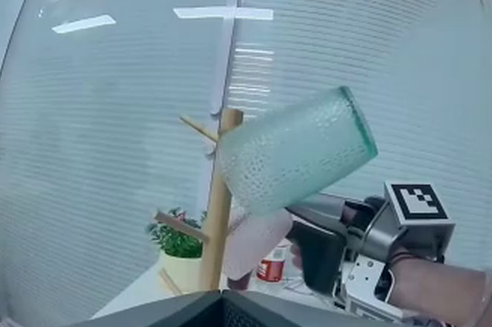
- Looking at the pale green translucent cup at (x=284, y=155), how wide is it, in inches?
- 2.5 in
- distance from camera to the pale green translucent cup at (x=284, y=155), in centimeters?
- 14.6 cm
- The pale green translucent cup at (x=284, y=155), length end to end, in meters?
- 0.101 m
